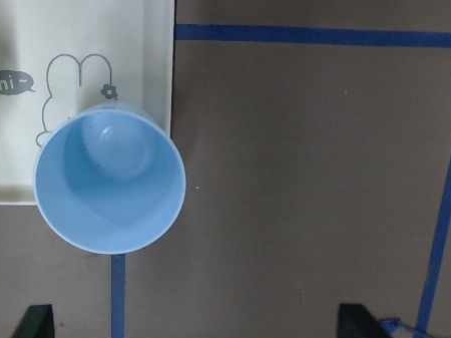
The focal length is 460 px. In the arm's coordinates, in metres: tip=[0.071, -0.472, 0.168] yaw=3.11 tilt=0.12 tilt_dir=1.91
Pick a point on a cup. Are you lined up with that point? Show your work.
Cup: at (108, 170)
Going straight down, the gripper lands at: (181, 221)
Offset right in the picture ≈ -0.043 m
Offset up in the picture ≈ 0.007 m
Picture right, in the arm's axes = (cos(yaw), sin(yaw)) = (cos(3.11), sin(3.11)) = (-1.000, 0.032)
Picture up, in the arm's axes = (-sin(yaw), cos(yaw)) = (-0.032, -1.000)
Move = offset right × picture right + offset up × picture up = -0.043 × (-1.000, 0.032) + 0.007 × (-0.032, -1.000) = (0.043, -0.008) m
Goal = tip + move = (0.071, -0.472) + (0.043, -0.008) = (0.114, -0.480) m
Distance to move = √(0.043² + (-0.008)²) = 0.044 m
Lined up (within 0.02 m)? 0.044 ≥ 0.02, so no
